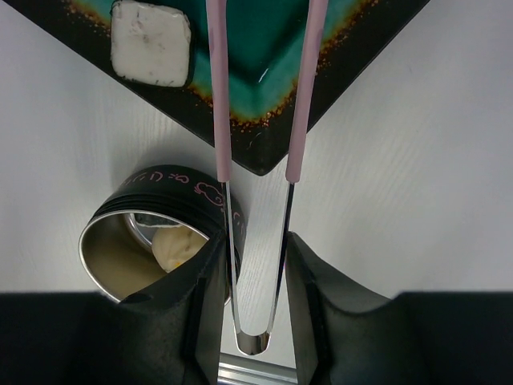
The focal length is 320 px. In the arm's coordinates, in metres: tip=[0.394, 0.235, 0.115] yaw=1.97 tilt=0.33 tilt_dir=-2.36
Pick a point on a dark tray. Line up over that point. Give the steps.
Dark tray: pixel (266, 28)
Going straight down, the gripper lands at: (271, 163)
Error right in the picture ~ -0.005 m
Error up in the picture ~ 0.081 m
Picture right, in the arm's axes = (cos(yaw), sin(yaw)) = (cos(1.97), sin(1.97)) = (-0.389, 0.921)
Picture up, in the arm's axes = (-sin(yaw), cos(yaw)) = (-0.921, -0.389)
Move = error right * picture right + error up * picture up = -0.005 * (-0.389, 0.921) + 0.081 * (-0.921, -0.389) = (-0.073, -0.036) m
Goal = tip + move = (0.394, 0.235) + (-0.073, -0.036) = (0.321, 0.199) m
Distance to move = sqrt((-0.073)**2 + (-0.036)**2) = 0.081 m
Lined up before moving (within 0.02 m)? 0.081 >= 0.02, so no
